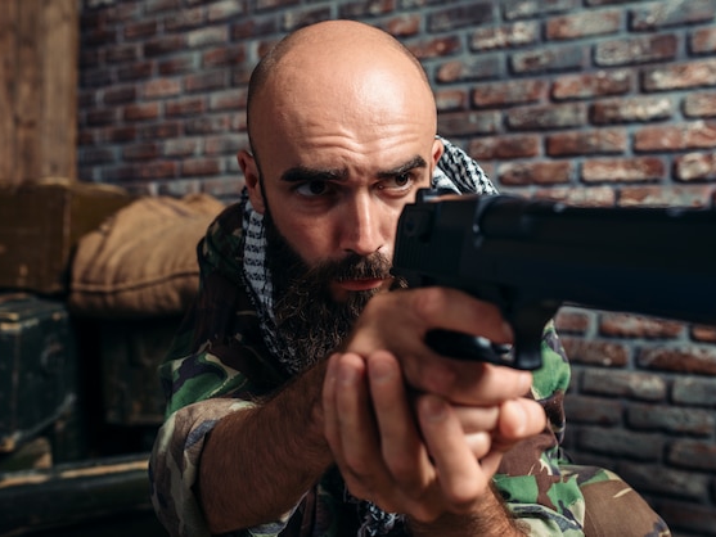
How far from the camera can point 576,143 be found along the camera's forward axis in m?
1.89

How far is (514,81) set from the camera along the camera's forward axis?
6.49 ft

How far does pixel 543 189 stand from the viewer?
194cm

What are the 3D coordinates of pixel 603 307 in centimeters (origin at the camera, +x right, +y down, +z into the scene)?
(15, 2, 44)

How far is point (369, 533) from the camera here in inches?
38.8

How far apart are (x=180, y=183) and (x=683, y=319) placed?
234cm

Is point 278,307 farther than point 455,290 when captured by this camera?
Yes

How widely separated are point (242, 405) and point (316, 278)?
0.19 metres

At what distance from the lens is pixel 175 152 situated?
2.57m

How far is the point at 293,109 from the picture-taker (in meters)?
0.96

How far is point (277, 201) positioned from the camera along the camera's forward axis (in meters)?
1.00

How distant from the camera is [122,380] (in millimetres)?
1872

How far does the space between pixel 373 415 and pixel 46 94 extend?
2590 mm

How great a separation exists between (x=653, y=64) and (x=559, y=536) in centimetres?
136

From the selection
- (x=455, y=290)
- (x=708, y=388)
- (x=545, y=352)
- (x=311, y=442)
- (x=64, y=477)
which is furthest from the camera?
(x=708, y=388)

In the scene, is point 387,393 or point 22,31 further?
point 22,31

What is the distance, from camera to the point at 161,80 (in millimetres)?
2597

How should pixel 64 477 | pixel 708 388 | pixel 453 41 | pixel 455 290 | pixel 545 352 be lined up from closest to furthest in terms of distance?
pixel 455 290
pixel 545 352
pixel 64 477
pixel 708 388
pixel 453 41

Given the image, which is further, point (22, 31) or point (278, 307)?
point (22, 31)

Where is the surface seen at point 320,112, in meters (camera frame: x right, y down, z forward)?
(-0.05, -0.21, 0.94)

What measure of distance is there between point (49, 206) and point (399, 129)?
1329mm

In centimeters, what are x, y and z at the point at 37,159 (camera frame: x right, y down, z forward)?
(-125, -42, 269)

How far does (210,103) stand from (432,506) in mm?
2141
